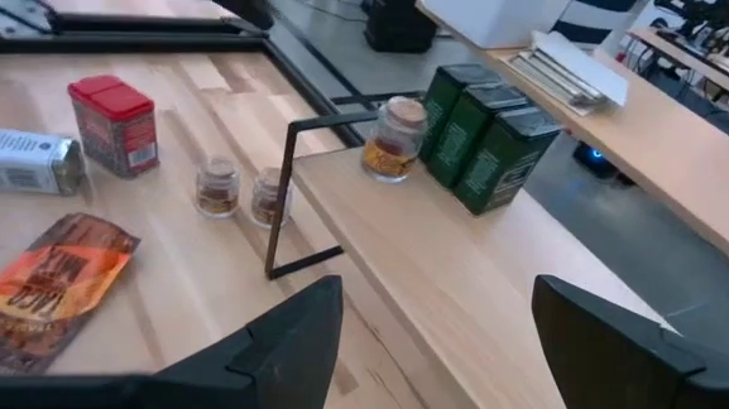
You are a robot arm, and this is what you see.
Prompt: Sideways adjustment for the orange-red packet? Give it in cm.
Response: left by 28.6 cm

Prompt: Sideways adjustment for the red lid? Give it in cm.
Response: left by 29.8 cm

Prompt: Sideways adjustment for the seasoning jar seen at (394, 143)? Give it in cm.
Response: left by 1.7 cm

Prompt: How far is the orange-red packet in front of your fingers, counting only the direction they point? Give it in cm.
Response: 19.2 cm

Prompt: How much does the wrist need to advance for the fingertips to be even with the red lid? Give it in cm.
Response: 31.2 cm

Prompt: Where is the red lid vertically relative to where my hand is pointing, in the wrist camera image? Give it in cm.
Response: up by 3.6 cm

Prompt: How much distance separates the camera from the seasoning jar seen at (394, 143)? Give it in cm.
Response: 30.8 cm

